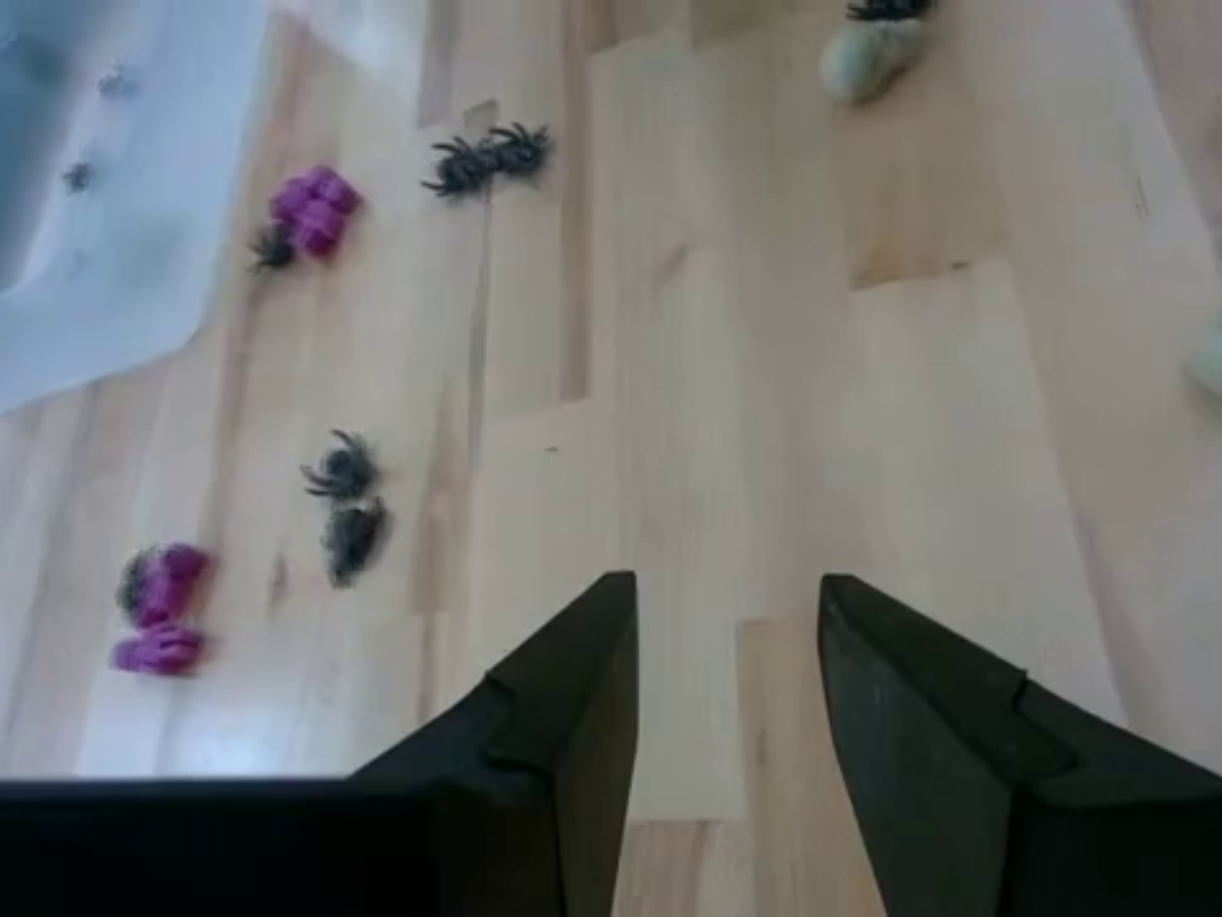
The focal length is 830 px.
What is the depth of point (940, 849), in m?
0.07
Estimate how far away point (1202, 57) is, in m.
0.22
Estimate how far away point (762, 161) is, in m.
0.27
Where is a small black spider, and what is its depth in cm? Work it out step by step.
Position in the image: (347, 472)
Edge pixels: (320, 495), (366, 441)
Size in pixels = √((366 − 320)² + (495 − 441)²) = 71 px
Physical size ≈ 2.6 cm
Depth = focal length × physical size / size in pixels = 830 × 2.6 / 71 = 30.4 cm
